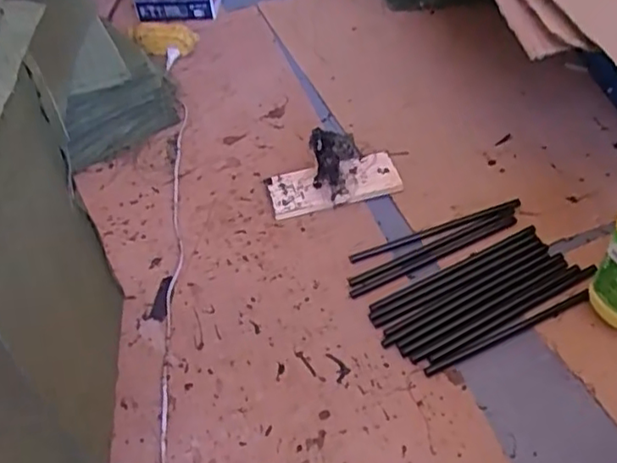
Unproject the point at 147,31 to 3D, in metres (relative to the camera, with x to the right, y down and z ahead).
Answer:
(-0.326, -0.403, 1.298)

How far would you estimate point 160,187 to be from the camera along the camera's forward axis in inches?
40.19

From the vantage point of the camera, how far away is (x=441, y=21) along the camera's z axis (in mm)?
1356

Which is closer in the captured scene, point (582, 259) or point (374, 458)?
point (374, 458)

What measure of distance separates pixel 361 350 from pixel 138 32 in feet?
2.73

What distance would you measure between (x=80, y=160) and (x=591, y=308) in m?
0.81

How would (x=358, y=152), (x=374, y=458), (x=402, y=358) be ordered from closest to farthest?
1. (x=374, y=458)
2. (x=402, y=358)
3. (x=358, y=152)

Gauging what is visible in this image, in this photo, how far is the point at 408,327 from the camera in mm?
825

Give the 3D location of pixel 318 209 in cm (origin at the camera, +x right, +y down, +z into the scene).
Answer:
(1.5, -3.4, 96.8)

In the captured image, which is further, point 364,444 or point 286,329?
point 286,329

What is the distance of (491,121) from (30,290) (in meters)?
0.78

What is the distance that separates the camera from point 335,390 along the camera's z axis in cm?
77.0

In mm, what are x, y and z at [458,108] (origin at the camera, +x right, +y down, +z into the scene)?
(268, -221, 1149)

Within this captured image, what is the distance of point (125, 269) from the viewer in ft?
2.94

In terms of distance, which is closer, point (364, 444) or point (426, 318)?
point (364, 444)

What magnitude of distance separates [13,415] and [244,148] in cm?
61.1

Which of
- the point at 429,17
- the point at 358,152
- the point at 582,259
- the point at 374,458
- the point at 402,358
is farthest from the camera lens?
the point at 429,17

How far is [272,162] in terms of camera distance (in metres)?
1.05

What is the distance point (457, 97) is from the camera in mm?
1194

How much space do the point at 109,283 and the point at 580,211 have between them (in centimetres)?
66.9

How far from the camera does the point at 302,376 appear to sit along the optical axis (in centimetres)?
78.5

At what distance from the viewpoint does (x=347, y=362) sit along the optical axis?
79.4 centimetres

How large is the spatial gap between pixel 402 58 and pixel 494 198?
1.551 ft
